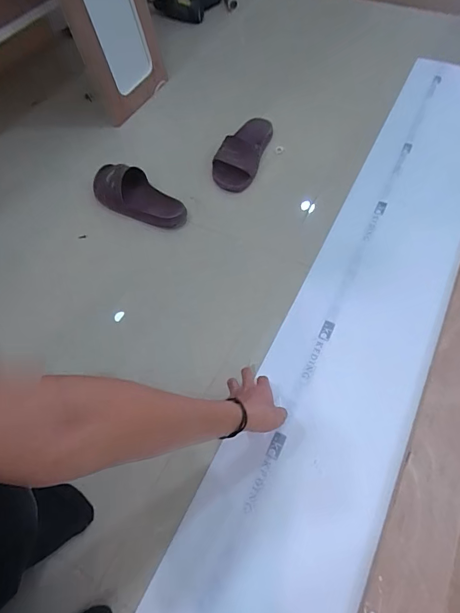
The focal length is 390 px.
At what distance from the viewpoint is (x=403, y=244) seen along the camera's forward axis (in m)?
0.748

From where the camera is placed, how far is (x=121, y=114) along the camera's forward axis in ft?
3.481

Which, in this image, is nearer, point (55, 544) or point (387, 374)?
point (55, 544)

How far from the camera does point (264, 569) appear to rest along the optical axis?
19.49 inches

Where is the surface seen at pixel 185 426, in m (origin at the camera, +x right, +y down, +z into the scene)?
(-0.041, 0.111, 0.357)

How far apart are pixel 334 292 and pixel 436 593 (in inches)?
17.51

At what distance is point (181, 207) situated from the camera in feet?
2.688

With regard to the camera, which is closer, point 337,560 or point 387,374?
point 337,560

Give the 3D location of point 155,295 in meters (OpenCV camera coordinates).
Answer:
(-0.211, -0.030, 1.086)

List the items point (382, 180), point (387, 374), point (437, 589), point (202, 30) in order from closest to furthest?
point (437, 589) → point (387, 374) → point (382, 180) → point (202, 30)

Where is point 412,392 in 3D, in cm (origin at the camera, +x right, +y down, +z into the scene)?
(28.0, 13.1, 59.1)

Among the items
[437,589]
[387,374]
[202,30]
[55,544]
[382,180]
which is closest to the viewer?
[437,589]

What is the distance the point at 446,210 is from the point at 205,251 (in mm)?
565

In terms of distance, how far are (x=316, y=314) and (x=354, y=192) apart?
311mm

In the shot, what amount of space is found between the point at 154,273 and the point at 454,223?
2.334 feet

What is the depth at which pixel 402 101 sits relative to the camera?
97.3 cm

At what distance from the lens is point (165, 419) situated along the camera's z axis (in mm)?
335

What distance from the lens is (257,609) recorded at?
47.4cm

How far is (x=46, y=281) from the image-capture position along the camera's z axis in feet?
3.499

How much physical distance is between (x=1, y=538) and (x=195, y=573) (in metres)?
0.261

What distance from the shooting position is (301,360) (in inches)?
25.23

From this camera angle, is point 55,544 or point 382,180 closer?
point 55,544

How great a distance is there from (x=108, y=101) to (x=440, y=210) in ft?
2.950
